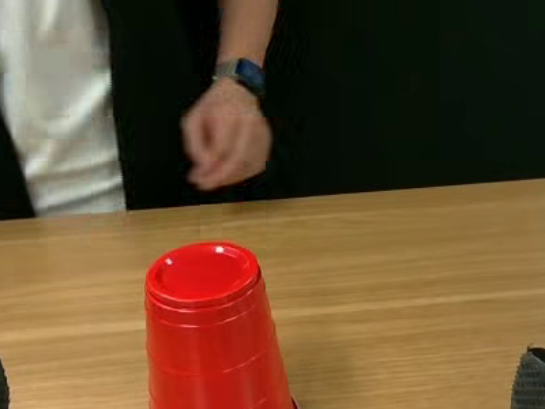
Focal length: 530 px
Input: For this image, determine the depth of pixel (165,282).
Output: Close to 280 millimetres.
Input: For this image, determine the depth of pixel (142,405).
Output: Close to 354 millimetres.
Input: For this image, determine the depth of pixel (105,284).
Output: Close to 496 millimetres.
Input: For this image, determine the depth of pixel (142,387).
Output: Close to 370 millimetres.
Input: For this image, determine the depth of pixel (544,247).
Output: Close to 506 millimetres.
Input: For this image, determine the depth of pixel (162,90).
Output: Close to 635 millimetres.
